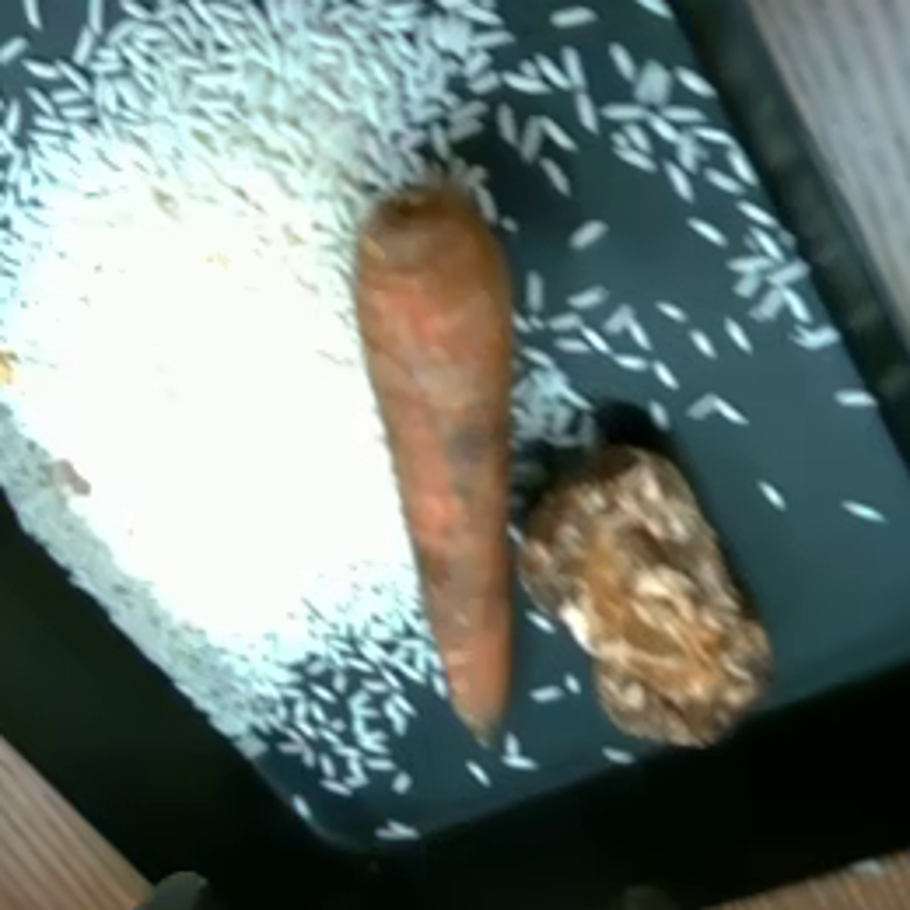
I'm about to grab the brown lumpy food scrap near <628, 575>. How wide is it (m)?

About 0.032 m

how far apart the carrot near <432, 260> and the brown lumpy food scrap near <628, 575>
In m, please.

About 0.076 m

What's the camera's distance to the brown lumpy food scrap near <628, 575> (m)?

About 0.220 m

